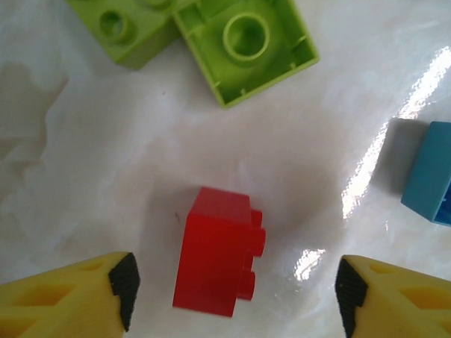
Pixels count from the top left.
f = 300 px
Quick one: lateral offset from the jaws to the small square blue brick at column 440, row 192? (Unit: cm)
Probably 6.4 centimeters right.
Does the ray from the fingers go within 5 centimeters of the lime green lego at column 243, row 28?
no
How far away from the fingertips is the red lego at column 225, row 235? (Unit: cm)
Roughly 1.4 centimeters.
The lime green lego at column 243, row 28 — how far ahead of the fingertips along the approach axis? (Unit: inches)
The lime green lego at column 243, row 28 is 1.1 inches ahead.
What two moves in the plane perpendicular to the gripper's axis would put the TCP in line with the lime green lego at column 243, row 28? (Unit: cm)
Go 0.2 centimeters right and 6.9 centimeters up.
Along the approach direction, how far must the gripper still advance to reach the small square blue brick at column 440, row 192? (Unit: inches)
0.4 inches more.
